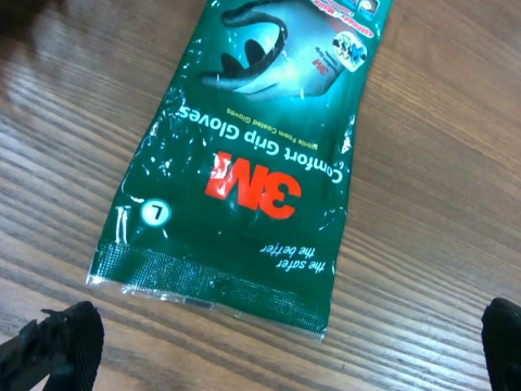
Suppose you drive the end effector forward by 7.2 cm. Would you still come up short of the teal packet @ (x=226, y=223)? True or false?
True
Which way must you shift to be aligned with the teal packet: left or right?
Left
